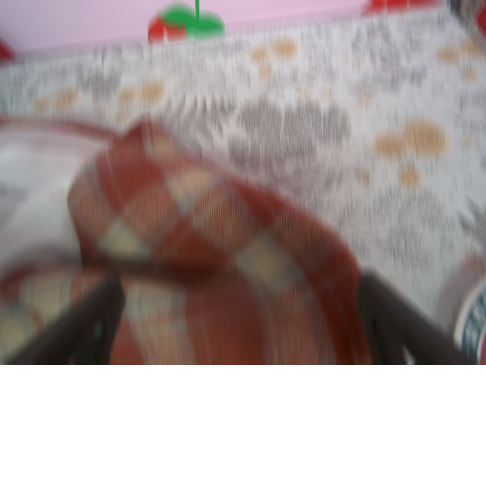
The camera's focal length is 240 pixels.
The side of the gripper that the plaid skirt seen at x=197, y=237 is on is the left.
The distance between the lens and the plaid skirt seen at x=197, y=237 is 7.4 inches.
